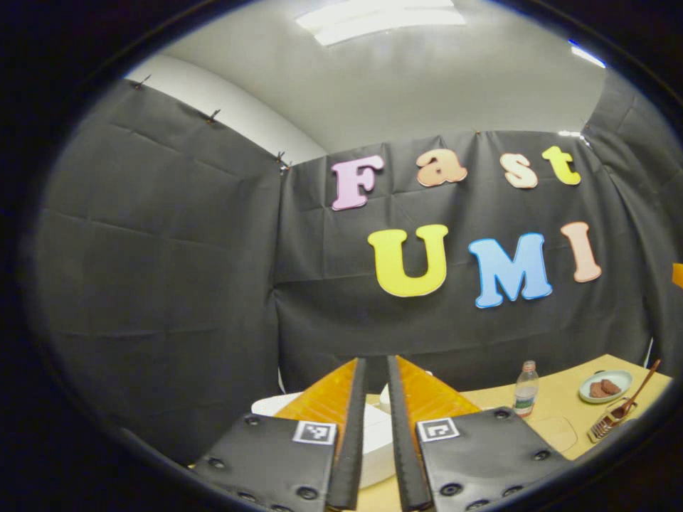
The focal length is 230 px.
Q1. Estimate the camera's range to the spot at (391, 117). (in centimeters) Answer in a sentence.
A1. Along the camera's viewing axis, the spot at (391, 117) is 233.4 cm out.

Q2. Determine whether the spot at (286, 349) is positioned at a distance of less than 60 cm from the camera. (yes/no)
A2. No

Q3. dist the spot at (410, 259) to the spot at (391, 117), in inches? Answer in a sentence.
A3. The actual distance between the spot at (410, 259) and the spot at (391, 117) is close to 97.5 in.

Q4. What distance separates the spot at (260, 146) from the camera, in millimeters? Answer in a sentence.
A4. The depth of the spot at (260, 146) is 1290 mm.

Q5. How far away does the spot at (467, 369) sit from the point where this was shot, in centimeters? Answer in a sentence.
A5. The range from the camera to the spot at (467, 369) is 69.9 cm.

